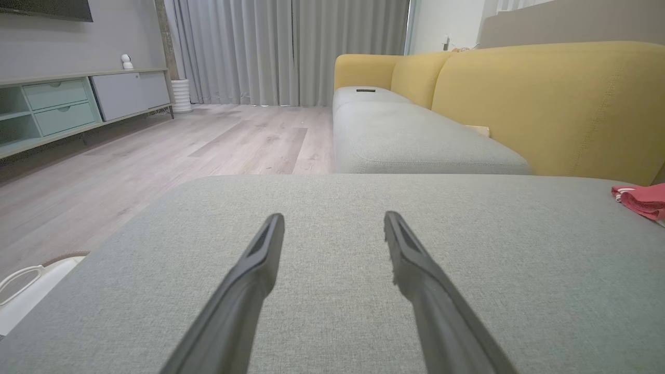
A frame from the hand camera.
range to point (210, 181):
0.49 metres
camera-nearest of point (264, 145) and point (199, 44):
Point (264, 145)
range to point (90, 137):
2.05 metres
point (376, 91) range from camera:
2.06 metres
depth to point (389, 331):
0.21 metres
